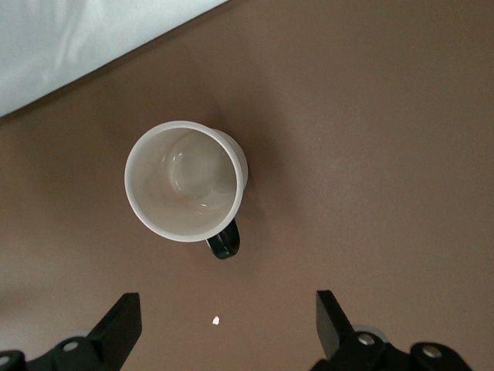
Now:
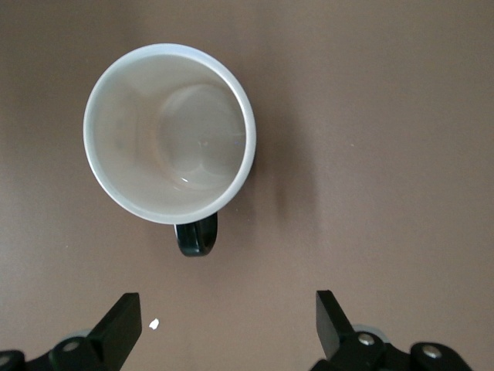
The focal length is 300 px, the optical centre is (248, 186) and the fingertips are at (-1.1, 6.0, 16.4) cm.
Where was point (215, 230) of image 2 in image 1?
[237, 234]
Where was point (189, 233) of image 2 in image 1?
[217, 242]
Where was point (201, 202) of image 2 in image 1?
[220, 217]
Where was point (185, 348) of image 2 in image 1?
[245, 333]
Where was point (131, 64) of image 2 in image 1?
[143, 144]
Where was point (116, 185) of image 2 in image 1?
[160, 224]
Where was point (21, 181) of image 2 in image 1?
[87, 242]
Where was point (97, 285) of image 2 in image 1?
[164, 303]
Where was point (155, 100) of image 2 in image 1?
[164, 156]
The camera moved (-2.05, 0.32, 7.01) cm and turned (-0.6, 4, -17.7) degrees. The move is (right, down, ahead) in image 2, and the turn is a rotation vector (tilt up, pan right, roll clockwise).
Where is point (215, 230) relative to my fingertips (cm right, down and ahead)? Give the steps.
Same point in image 1: (237, 234)
Lens distortion: small, but the point shifts too little to triangulate reliably
Estimated depth ~ 20.6 cm
Right of the camera = (x - centre x) * depth / focal length = (215 - 248) * 20.6 / 300 = -2.3 cm
Down from the camera = (y - centre y) * depth / focal length = (230 - 186) * 20.6 / 300 = 3.0 cm
From the fingertips = (right, down, depth) - fingertips = (-2.3, 3.0, 20.6) - (-1.1, 6.0, 16.4) = (-1.2, -3.0, 4.2) cm
Between the fingers? no
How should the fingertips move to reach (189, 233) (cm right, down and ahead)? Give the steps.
Same point in image 1: (217, 242)
Lens distortion: small
With the camera's turn undone = (217, 242) rotated by (0.6, -4, 17.7) degrees = (181, 224)
Disparity in y = 224 - 233 = -9 px, too small to triangulate
Estimated depth ~ 18.7 cm
Right of the camera = (x - centre x) * depth / focal length = (189 - 248) * 18.7 / 300 = -3.7 cm
Down from the camera = (y - centre y) * depth / focal length = (233 - 186) * 18.7 / 300 = 2.9 cm
From the fingertips = (right, down, depth) - fingertips = (-3.7, 2.9, 18.7) - (-1.1, 6.0, 16.4) = (-2.6, -3.1, 2.3) cm
Between the fingers? no
